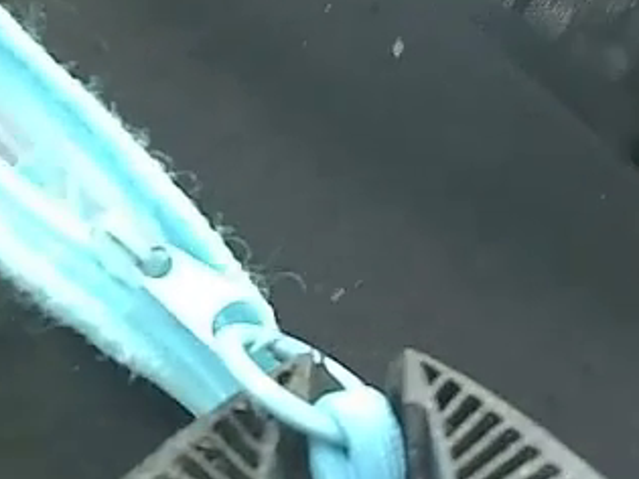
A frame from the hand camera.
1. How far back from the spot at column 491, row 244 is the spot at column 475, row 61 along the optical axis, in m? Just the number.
0.071
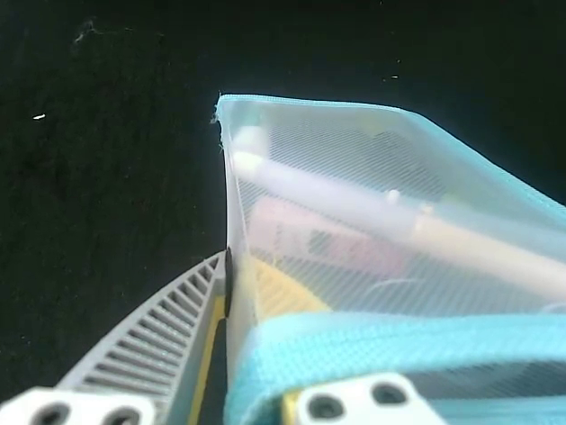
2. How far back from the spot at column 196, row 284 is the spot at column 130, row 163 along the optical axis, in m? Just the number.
0.136
